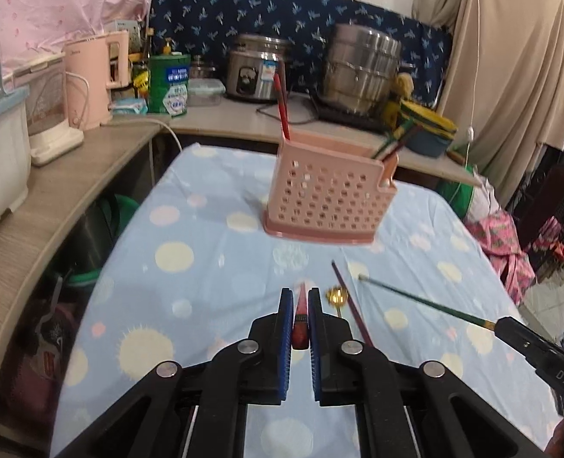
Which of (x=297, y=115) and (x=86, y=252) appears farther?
(x=297, y=115)

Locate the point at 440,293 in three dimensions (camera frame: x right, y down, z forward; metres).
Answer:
(0.249, 0.103, 0.356)

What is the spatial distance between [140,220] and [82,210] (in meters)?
0.097

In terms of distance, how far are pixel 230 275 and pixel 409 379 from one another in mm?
282

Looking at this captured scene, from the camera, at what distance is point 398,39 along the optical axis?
0.916 meters

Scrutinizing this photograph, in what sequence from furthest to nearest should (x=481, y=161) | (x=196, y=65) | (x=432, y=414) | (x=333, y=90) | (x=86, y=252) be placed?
(x=481, y=161), (x=196, y=65), (x=333, y=90), (x=86, y=252), (x=432, y=414)

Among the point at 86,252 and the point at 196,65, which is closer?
the point at 86,252

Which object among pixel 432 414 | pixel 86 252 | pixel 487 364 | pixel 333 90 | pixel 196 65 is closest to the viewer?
pixel 432 414

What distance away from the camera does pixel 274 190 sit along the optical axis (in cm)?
36.1

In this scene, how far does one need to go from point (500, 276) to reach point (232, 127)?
1073 millimetres

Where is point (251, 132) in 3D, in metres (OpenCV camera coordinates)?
(-0.083, -0.252, 0.664)

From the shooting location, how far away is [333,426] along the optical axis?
0.657 ft

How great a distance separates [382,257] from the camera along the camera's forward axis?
399 millimetres

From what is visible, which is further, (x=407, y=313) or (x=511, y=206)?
(x=511, y=206)

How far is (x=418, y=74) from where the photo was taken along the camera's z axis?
3.132 feet

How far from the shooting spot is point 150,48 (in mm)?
806

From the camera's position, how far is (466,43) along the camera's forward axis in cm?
76.0

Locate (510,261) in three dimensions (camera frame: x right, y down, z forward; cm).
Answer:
(88.6, 13.1, 74.4)

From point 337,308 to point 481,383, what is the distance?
0.240 meters

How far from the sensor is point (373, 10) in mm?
830

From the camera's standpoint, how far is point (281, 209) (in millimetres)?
372

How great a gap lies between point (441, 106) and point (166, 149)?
3.913 ft

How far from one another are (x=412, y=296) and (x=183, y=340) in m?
0.308
